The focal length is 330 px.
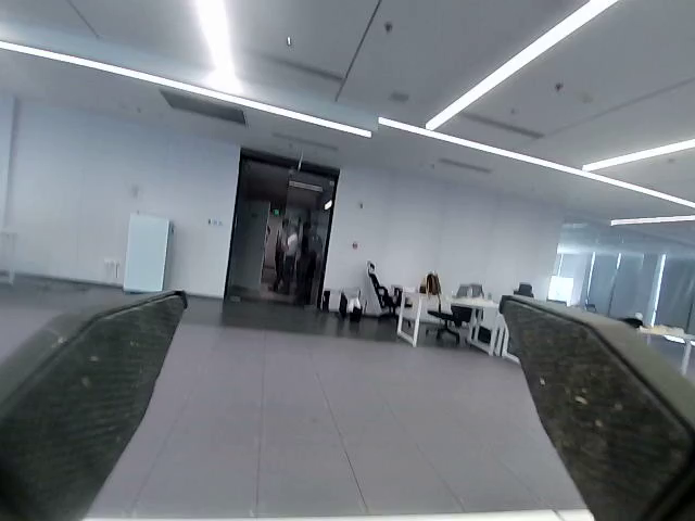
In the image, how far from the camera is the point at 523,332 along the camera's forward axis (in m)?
0.085

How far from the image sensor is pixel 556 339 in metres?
0.072

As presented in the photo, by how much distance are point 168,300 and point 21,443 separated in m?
0.048

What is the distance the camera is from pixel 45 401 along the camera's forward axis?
0.050 metres

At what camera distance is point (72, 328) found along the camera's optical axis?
59 millimetres

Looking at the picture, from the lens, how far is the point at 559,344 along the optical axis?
7.1 centimetres

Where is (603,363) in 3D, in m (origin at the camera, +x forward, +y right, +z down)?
(0.059, 0.046, 0.015)

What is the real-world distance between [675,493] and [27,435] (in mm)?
94

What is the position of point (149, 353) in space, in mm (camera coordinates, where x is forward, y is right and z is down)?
(81, -48, 18)

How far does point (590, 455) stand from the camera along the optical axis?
0.062 meters

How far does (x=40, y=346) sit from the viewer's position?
0.178 ft

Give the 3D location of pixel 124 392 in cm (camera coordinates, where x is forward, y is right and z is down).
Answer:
(7.1, -4.7, 2.4)

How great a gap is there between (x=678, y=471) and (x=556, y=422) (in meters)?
0.027

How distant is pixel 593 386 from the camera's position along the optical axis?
0.200 ft

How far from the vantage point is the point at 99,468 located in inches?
2.46
